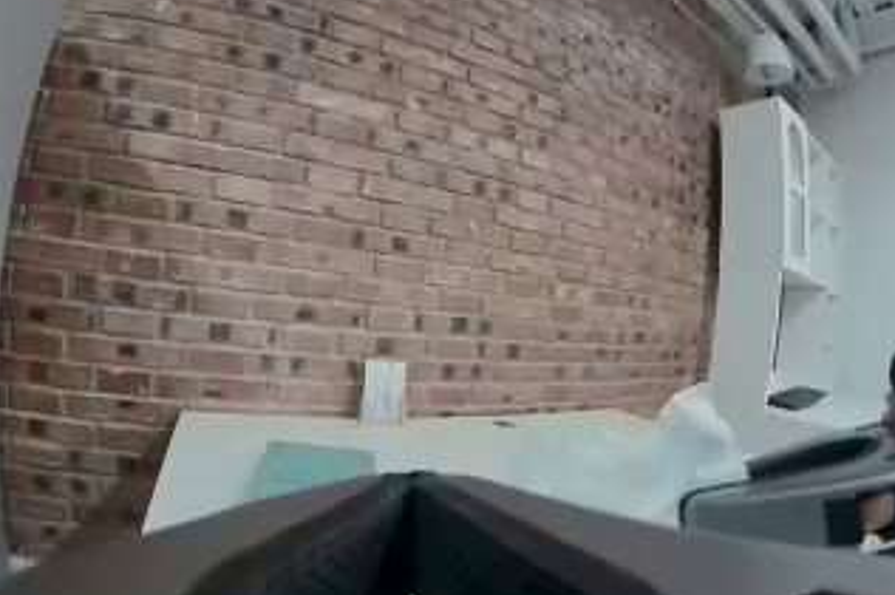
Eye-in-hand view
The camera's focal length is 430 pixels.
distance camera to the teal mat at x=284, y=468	54.1 cm
